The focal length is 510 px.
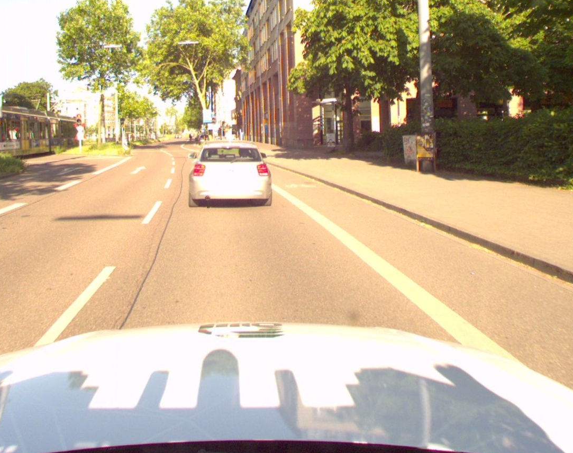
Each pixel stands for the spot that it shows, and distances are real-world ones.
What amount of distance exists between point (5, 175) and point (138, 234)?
1308 centimetres

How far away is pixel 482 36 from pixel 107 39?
30850mm

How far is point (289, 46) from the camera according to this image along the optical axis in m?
42.9

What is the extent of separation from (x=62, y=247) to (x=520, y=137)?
11.2 meters

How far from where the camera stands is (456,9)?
18941 mm

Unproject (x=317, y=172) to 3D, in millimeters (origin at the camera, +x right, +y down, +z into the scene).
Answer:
(1024, -1937, 18575)

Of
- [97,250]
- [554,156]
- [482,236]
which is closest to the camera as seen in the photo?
[97,250]

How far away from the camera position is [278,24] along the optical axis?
153 feet

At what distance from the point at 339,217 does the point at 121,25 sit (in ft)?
121

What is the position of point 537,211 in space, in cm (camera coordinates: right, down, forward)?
(410, -30, 909)

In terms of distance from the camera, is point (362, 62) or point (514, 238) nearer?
point (514, 238)

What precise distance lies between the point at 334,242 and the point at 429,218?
2306mm

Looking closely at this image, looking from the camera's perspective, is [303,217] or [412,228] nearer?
[412,228]

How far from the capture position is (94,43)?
3860 centimetres

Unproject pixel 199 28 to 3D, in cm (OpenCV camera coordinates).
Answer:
(-1095, -2424, 6050)

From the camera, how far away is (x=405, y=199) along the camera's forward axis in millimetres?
11201

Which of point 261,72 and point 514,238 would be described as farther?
point 261,72

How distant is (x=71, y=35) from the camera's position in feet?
120

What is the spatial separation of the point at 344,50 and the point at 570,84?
686 inches

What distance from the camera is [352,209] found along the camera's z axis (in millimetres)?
10689

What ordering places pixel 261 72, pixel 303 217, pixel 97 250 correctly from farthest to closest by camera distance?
pixel 261 72
pixel 303 217
pixel 97 250

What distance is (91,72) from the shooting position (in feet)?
134

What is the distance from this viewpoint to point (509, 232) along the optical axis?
7565mm
